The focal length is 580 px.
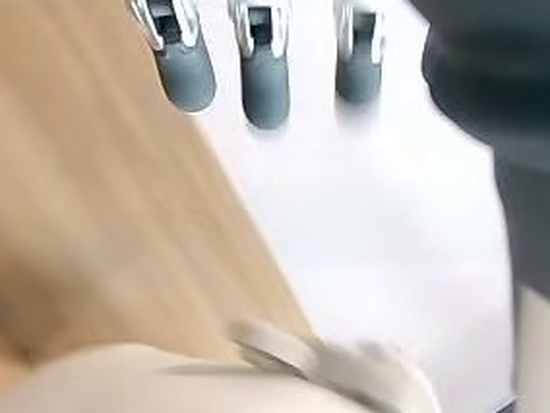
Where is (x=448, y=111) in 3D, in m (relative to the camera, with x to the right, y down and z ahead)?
(0.018, -0.010, 0.059)

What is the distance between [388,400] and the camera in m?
0.153

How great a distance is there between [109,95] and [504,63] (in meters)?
0.092

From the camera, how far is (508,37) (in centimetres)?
4.9

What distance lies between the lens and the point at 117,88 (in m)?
0.124

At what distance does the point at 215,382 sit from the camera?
0.101m

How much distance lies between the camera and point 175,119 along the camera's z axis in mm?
130

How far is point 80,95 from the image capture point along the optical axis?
0.399ft

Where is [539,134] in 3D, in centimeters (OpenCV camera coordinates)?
(2.3, -0.6, 5.1)

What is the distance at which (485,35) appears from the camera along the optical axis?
0.050 metres

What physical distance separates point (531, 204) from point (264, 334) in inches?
3.94

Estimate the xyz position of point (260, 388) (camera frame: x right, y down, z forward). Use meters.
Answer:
(-0.002, 0.032, 0.105)

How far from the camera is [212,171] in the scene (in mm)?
136

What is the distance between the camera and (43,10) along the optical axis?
11.6cm
